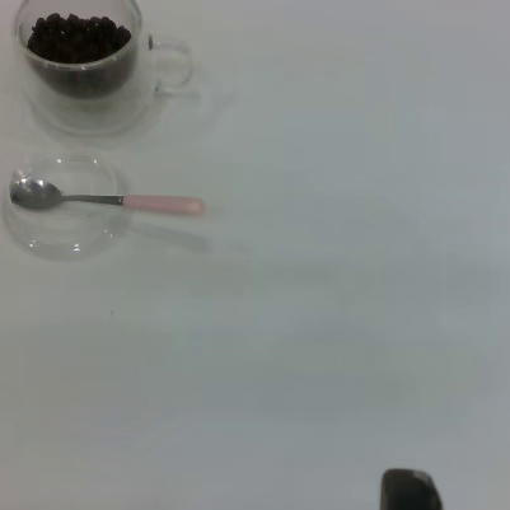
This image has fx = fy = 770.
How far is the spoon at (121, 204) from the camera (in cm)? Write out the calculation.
Real size ≈ 13.5 cm
Edges: (8, 190), (199, 214)
Size in pixels = √((199 - 8)² + (214 - 190)²) = 193 px
Distance from the camera = focal length × real size / size in pixels = 770 × 13.5 / 193 = 53.9 cm
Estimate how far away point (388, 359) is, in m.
0.507
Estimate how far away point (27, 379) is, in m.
0.486
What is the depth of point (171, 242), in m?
0.540
